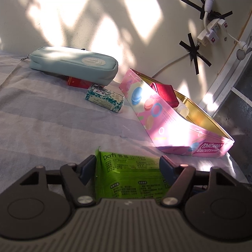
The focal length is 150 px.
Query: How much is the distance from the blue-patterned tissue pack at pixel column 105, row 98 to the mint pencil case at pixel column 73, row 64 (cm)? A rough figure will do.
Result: approximately 11 centimeters
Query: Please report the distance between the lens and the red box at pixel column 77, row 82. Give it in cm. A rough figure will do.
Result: approximately 30 centimeters
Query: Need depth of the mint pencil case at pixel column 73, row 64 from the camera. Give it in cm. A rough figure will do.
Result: approximately 27 centimeters
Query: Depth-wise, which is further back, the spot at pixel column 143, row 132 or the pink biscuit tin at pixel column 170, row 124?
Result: the spot at pixel column 143, row 132
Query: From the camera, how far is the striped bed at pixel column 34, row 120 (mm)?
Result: approximately 164 millimeters
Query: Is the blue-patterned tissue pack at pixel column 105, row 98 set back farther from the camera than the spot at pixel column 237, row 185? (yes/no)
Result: yes
